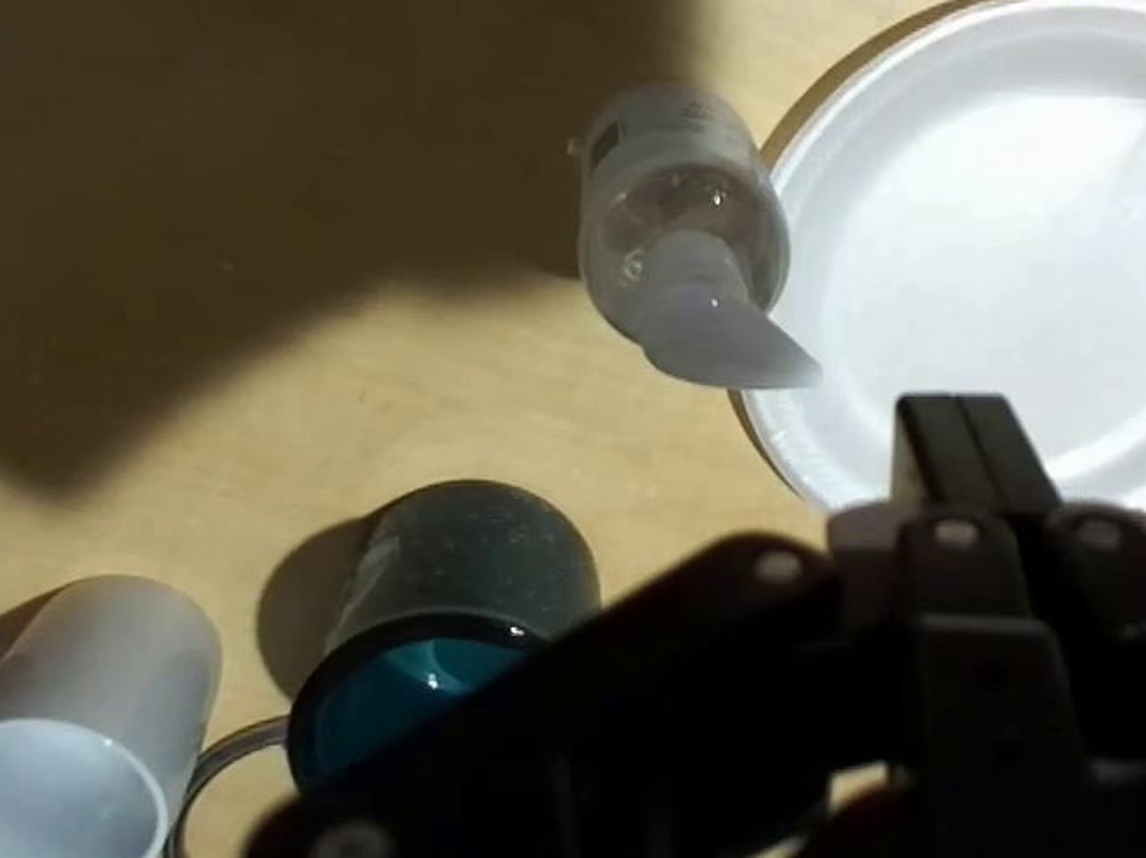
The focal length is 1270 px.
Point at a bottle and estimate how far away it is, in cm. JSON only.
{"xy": [682, 219], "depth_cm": 33.1}
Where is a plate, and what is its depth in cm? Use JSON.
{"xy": [1060, 184], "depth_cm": 44.6}
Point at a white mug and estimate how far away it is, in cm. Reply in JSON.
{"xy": [51, 787], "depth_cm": 43.2}
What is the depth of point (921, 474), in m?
0.15
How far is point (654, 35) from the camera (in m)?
0.41
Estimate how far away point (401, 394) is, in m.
0.46
